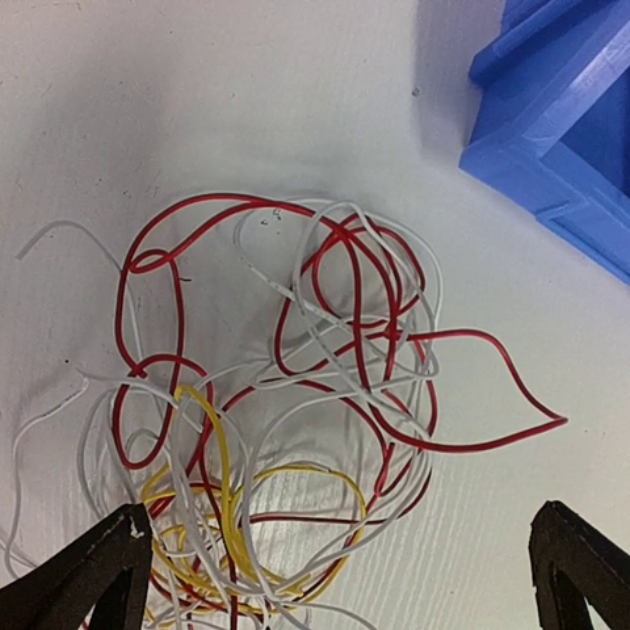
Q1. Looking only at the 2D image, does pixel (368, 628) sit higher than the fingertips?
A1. no

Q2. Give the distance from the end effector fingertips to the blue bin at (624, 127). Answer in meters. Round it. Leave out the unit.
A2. 0.27

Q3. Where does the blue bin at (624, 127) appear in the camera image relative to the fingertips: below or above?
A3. above

